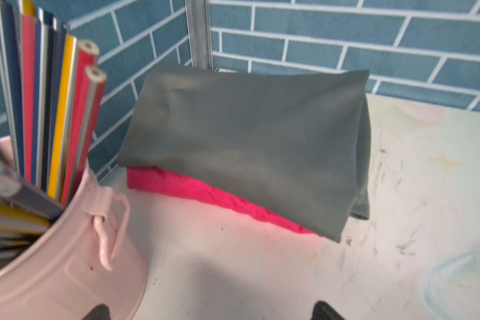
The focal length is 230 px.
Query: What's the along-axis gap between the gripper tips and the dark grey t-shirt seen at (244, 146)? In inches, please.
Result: 5.3
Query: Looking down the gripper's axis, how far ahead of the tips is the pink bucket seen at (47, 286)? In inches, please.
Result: 0.6
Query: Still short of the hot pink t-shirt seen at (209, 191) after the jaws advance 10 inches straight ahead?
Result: no
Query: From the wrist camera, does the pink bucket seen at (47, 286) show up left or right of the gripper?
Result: left
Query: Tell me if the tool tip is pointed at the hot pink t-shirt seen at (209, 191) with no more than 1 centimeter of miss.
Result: no
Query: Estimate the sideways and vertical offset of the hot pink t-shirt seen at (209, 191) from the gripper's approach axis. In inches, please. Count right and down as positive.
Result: [0.1, 1.0]
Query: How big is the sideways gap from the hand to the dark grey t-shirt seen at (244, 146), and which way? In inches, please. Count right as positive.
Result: 1.3
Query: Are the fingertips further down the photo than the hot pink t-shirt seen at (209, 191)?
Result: yes
